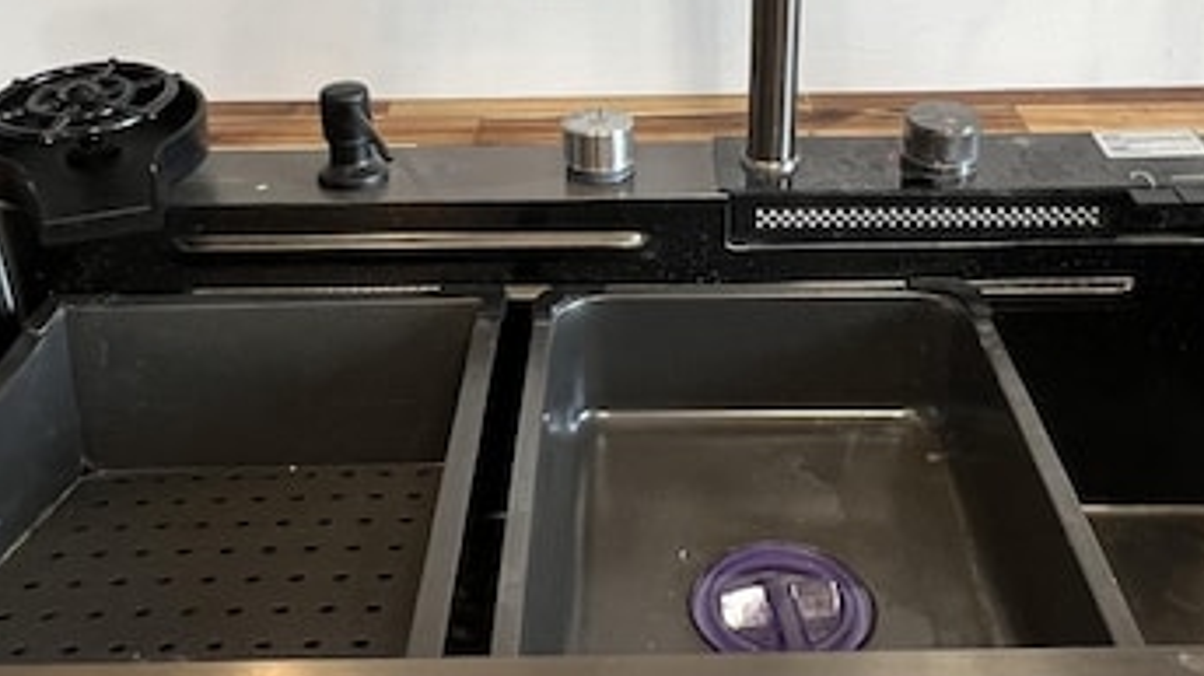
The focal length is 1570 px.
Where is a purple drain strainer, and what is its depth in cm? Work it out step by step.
Location: (782, 600)
Edge pixels: (694, 597), (876, 607)
Size in the image = sqrt((876 - 694)^2 + (607 - 597)^2) = 182 px
Real size: about 9.7 cm
Depth = focal length * real size / size in the image = 1570 * 9.7 / 182 = 83.7 cm
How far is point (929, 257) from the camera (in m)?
0.907
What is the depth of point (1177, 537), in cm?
97.0
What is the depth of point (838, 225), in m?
0.897
